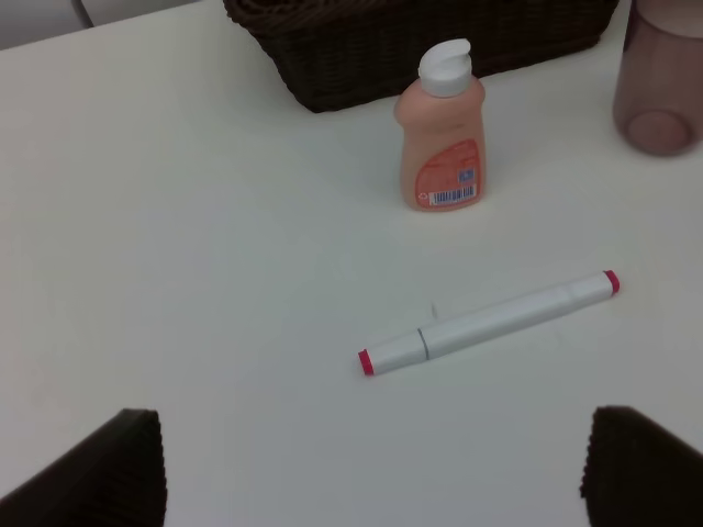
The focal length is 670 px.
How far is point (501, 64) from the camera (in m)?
0.509
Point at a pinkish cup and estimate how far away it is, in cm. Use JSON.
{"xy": [659, 77], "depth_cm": 40.0}
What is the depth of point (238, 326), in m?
0.410
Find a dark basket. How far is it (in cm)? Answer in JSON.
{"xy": [385, 45], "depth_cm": 46.4}
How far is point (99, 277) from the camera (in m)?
0.442
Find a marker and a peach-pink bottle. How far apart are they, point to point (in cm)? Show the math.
Marker: pixel (489, 321), depth ≈ 38.3 cm
Peach-pink bottle: pixel (442, 136), depth ≈ 39.2 cm
Gap in the image plane ≈ 11.0 cm
Depth gap = 39.2 - 38.3 = 0.9 cm
Distance = √(gap in the image plane² + depth gap²) = √(11.0² + 0.9²) = 11.0 cm
